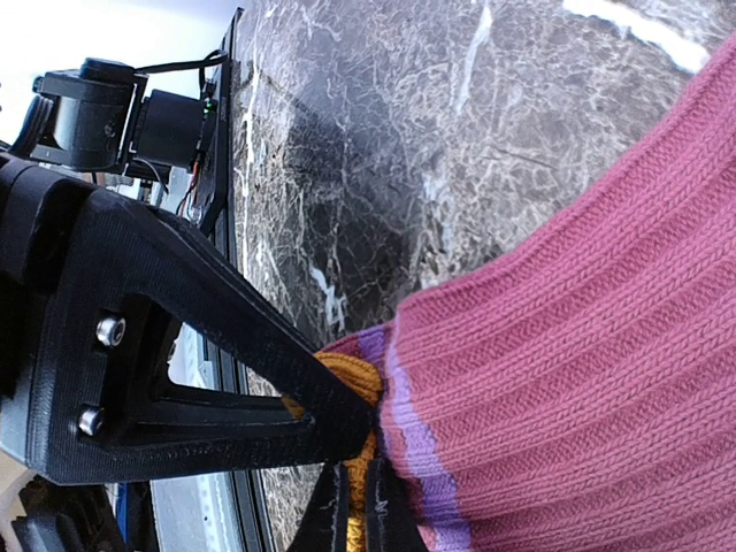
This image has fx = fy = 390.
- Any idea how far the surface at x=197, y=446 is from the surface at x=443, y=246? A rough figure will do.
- roughly 0.07 m
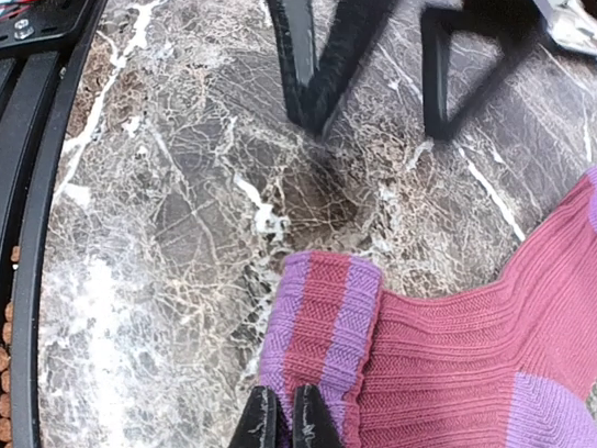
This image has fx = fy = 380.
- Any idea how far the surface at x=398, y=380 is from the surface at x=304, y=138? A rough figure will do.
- roughly 0.11 m
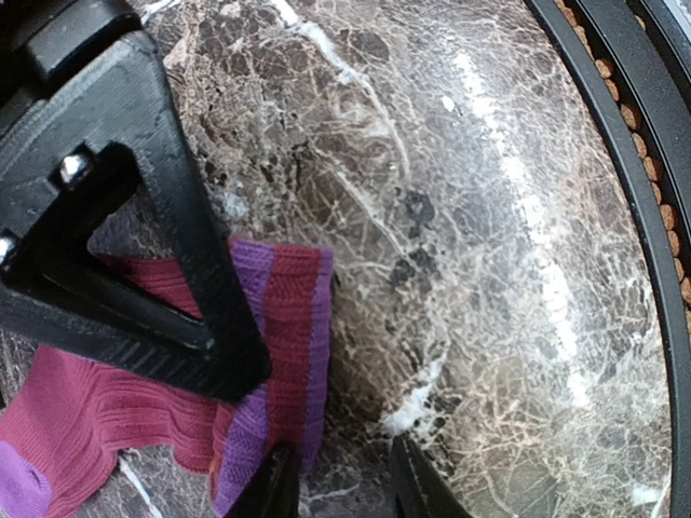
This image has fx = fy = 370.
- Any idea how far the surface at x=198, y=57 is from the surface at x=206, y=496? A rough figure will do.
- roughly 0.17 m
